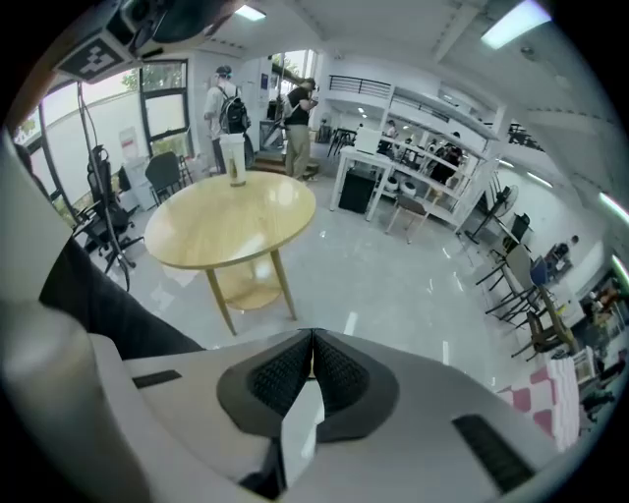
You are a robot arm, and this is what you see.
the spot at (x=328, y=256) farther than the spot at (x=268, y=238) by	1.01m
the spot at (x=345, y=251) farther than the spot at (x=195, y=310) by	0.58m
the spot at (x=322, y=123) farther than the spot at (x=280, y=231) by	5.06m
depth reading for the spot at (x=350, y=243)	1.52m
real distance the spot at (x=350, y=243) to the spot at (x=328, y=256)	0.33m
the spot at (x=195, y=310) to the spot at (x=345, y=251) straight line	1.35m
